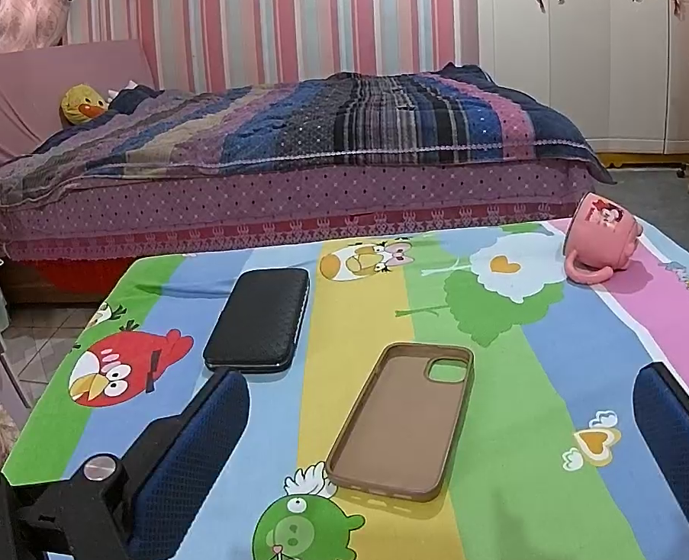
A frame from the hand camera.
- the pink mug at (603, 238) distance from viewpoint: 43.1 centimetres.
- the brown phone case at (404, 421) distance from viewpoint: 32.0 centimetres.
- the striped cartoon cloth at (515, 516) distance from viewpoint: 23.8 centimetres.
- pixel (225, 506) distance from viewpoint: 27.3 centimetres.
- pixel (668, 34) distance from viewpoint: 200.3 centimetres.
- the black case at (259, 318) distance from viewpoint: 43.9 centimetres.
